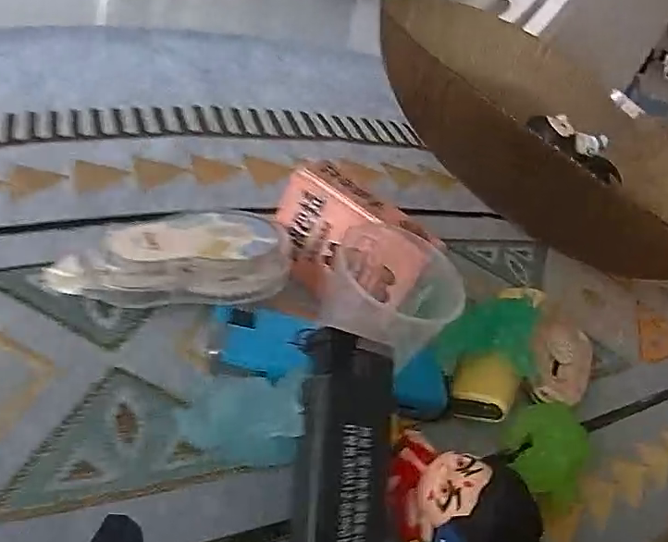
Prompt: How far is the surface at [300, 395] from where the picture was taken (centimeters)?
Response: 14.3cm

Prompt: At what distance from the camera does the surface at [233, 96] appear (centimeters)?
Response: 30.3cm

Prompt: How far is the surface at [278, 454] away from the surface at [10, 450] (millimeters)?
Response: 74mm

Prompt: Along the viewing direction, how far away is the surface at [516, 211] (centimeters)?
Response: 26.2cm

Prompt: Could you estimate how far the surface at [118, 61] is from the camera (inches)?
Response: 11.7in

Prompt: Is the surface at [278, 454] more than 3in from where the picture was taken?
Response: Yes

